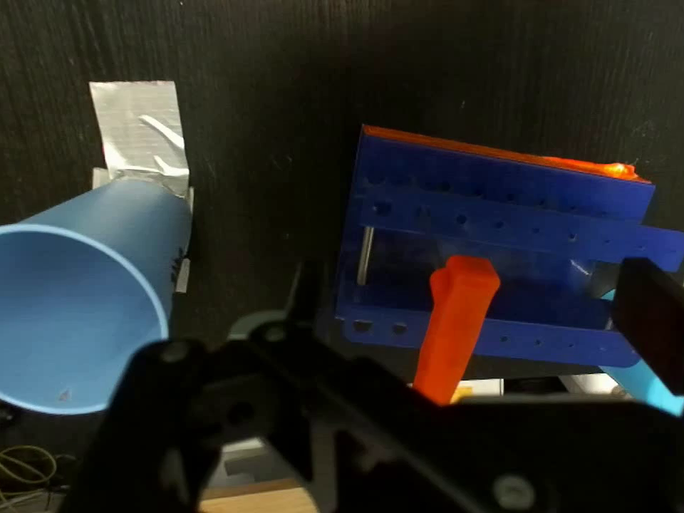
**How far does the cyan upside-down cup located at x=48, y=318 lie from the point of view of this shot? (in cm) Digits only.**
28.2

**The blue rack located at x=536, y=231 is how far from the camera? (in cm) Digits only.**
26.5

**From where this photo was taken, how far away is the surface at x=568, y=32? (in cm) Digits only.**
30.6

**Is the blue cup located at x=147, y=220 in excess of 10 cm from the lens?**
yes

